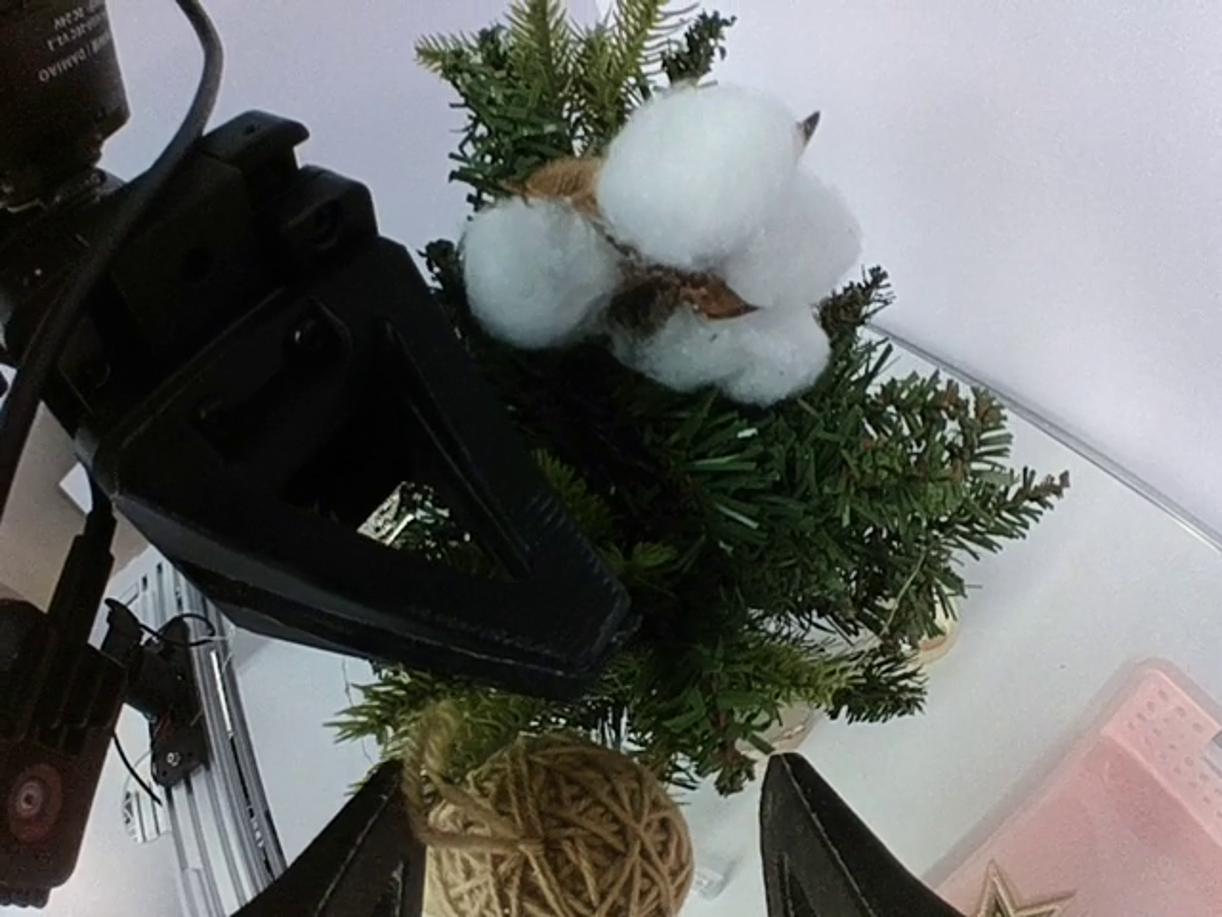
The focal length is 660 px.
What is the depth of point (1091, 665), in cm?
33.5
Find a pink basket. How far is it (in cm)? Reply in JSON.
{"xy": [1117, 831], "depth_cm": 26.2}
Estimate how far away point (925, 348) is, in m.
0.569
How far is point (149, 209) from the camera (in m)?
0.081
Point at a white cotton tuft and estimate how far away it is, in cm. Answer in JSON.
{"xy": [541, 272], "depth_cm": 11.5}
